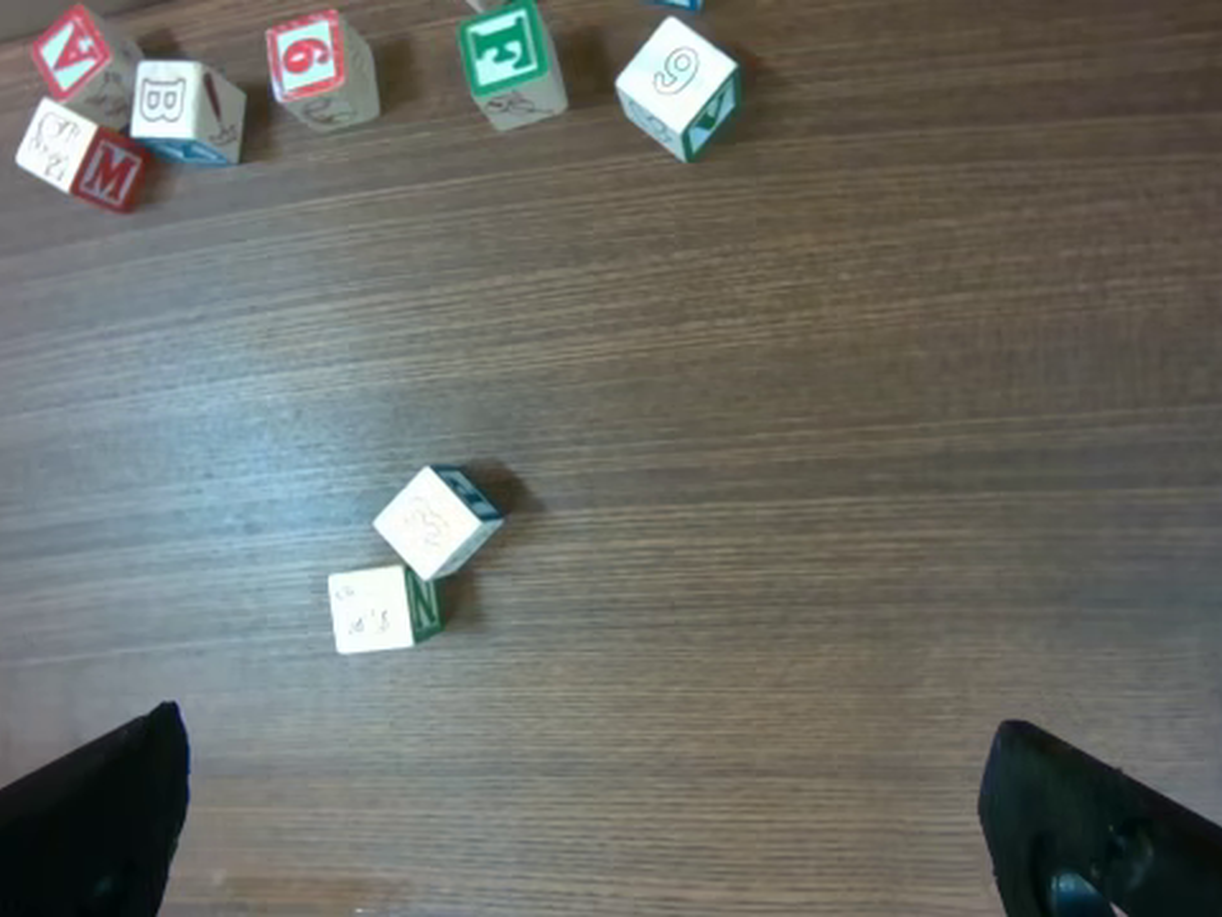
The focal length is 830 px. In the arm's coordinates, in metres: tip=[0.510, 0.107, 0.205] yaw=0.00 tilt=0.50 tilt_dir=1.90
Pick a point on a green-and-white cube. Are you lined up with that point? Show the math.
Green-and-white cube: pixel (505, 42)
Going straight down, the gripper lands at: (688, 577)
Error right in the image ≈ -0.063 m
Error up in the image ≈ 0.190 m
Image right, in the arm's axes = (cos(yaw), sin(yaw)) = (cos(0.00), sin(0.00)) = (1.000, 0.000)
Image up, in the arm's axes = (-sin(yaw), cos(yaw)) = (0.000, 1.000)
Move = error right × image right + error up × image up = -0.063 × (1.000, 0.000) + 0.190 × (0.000, 1.000) = (-0.063, 0.190) m
New position = tip + move = (0.510, 0.107) + (-0.063, 0.190) = (0.447, 0.297) m
Length of the move = √((-0.063)² + 0.190²) = 0.200 m
Lined up (within 0.02 m)? 0.200 ≥ 0.02, so no
